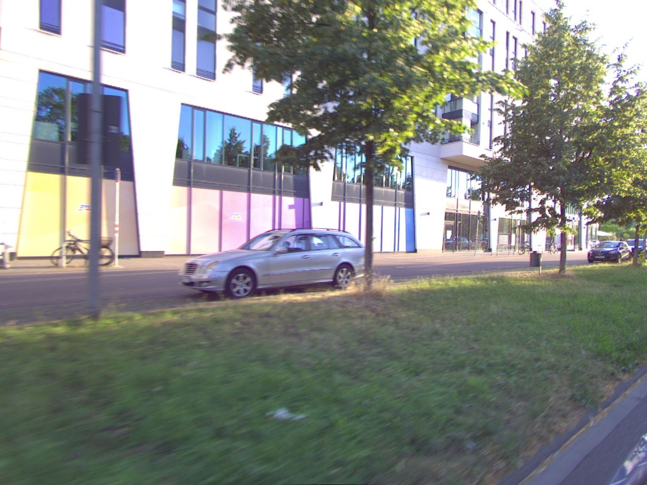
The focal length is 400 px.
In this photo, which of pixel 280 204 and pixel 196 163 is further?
pixel 280 204

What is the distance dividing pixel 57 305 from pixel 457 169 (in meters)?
30.8

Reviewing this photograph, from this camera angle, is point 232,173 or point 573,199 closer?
point 573,199

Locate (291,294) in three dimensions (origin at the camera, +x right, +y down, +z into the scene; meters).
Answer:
(-0.64, 1.01, 8.08)

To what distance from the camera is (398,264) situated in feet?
60.7

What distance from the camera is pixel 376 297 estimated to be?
758 cm

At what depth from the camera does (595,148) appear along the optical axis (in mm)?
13199

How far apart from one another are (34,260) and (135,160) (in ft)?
17.4

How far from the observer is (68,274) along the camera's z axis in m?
11.7

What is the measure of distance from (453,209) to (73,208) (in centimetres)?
2657

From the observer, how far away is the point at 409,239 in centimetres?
2928

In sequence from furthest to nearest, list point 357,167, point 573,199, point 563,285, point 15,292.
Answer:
point 573,199 → point 563,285 → point 15,292 → point 357,167

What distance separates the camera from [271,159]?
6834mm

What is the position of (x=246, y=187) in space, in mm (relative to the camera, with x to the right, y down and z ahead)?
(-3948, -2737, 20814)

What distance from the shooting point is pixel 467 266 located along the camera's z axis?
61.1 ft

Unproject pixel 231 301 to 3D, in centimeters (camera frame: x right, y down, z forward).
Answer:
(-159, 99, 702)

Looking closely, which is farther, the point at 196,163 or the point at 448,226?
the point at 448,226

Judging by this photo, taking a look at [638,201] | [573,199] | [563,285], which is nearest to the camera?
[563,285]

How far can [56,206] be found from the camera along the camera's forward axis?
51.6ft

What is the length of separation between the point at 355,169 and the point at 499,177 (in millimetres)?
9727

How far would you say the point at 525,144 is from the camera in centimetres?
1514

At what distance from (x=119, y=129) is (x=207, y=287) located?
333 cm

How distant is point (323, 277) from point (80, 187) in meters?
12.1
